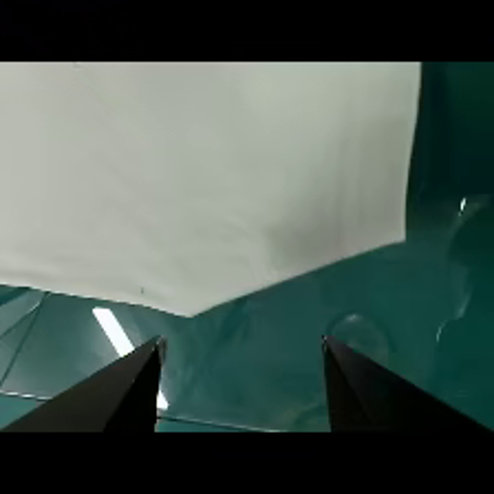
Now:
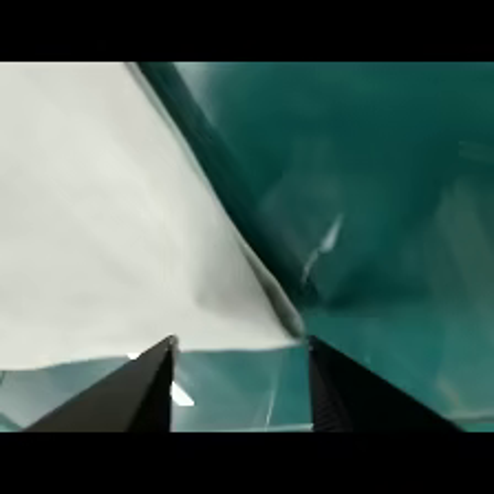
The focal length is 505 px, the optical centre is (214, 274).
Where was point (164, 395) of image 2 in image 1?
on the gripper
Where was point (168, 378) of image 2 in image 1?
on the gripper
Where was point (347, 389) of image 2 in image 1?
on the gripper
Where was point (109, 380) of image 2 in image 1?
on the gripper
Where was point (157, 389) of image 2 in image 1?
on the gripper
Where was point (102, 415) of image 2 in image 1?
on the gripper
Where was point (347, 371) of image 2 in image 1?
on the gripper
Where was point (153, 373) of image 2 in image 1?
on the gripper
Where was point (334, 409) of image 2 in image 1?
on the gripper
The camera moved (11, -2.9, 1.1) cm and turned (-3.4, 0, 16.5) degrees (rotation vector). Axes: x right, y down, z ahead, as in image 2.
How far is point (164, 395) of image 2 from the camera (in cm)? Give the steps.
Match in image 1: it moves with the camera, so can't triangulate
Depth by eye ≈ 14.9 cm
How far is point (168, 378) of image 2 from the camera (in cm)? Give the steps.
Match in image 1: it moves with the camera, so can't triangulate
Depth by eye ≈ 15.3 cm
